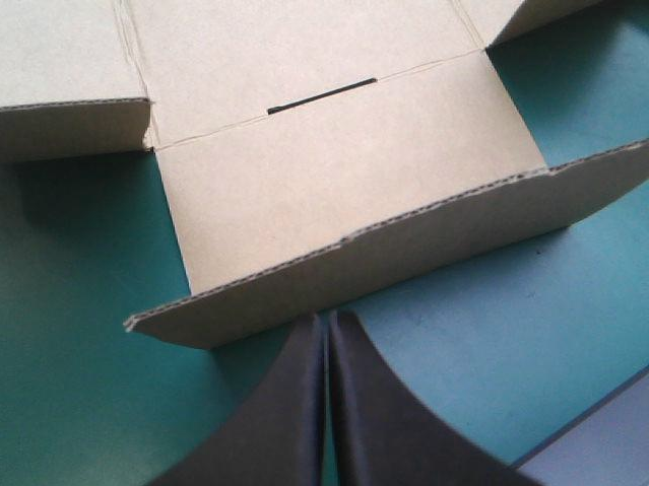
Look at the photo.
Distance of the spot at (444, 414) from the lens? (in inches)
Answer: The depth of the spot at (444, 414) is 8.3 in.
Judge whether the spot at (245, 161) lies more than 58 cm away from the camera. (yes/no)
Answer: No.
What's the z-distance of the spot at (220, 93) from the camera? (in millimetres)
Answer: Along the camera's viewing axis, the spot at (220, 93) is 259 mm out.
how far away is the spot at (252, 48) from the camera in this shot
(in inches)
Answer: The camera is separated from the spot at (252, 48) by 10.5 in.
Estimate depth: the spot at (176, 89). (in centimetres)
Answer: The z-distance from the camera to the spot at (176, 89) is 26.0 cm.
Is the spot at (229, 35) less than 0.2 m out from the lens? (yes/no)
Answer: No.
